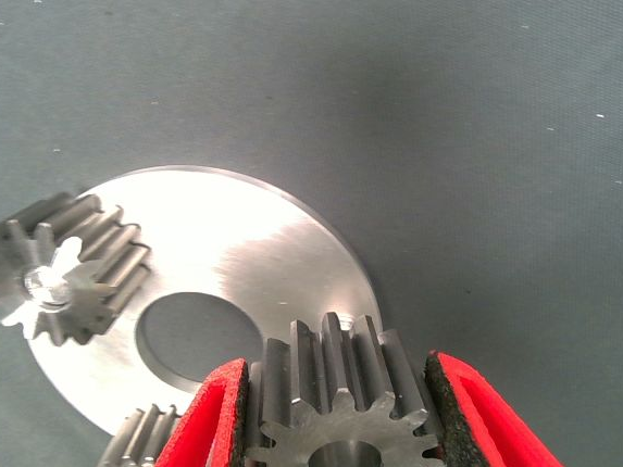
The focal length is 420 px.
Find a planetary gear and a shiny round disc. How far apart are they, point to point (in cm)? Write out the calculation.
Planetary gear: pixel (343, 439), depth ≈ 8.1 cm
Shiny round disc: pixel (228, 238), depth ≈ 14.0 cm
Difference in the image plane ≈ 5.4 cm
Depth difference = 14.0 - 8.1 = 5.9 cm
Total distance = sqrt(difference in the image plane^2 + depth difference^2) = sqrt(5.4^2 + 5.9^2) = 8.0 cm
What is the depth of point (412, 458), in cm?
8.4
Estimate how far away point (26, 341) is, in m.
0.174
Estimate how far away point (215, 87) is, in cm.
12.3
